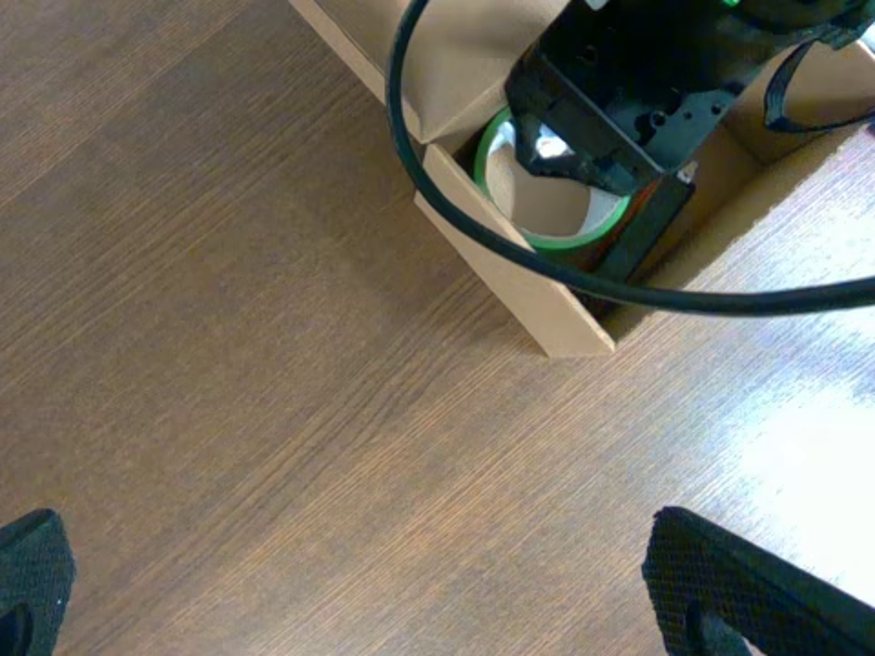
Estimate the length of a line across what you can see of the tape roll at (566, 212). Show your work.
True span ≈ 8.6 cm
Edges: (478, 146), (601, 237)
Apparent span = √((601 − 478)² + (237 − 146)²) = 153 px
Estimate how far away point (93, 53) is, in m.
0.40
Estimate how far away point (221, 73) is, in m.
0.40
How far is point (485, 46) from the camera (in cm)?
28.7
